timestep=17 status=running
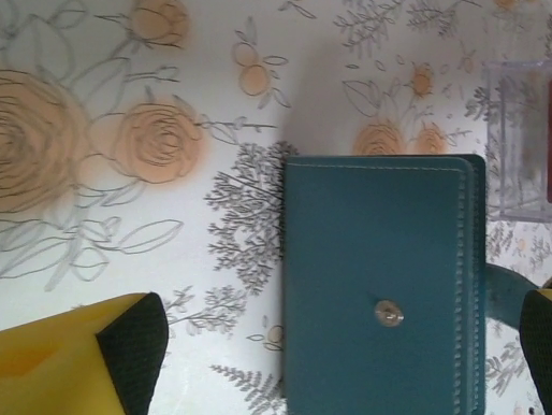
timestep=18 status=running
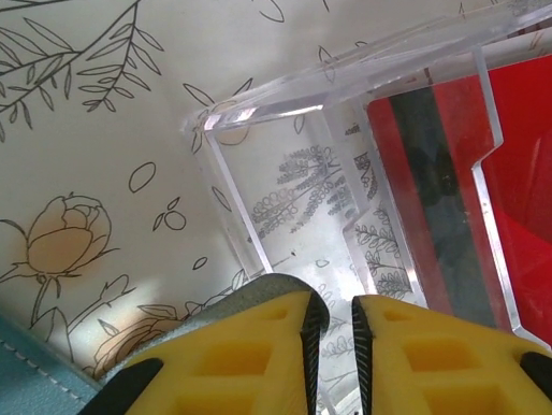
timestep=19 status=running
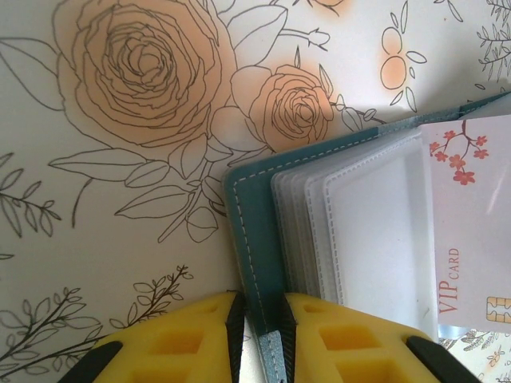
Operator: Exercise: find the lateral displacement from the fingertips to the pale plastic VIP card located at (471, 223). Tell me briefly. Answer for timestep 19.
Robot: Just about 73 millimeters right.
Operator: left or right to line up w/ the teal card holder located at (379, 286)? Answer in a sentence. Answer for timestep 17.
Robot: The answer is right.
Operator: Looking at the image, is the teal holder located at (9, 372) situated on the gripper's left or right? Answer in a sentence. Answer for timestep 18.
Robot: That's left.
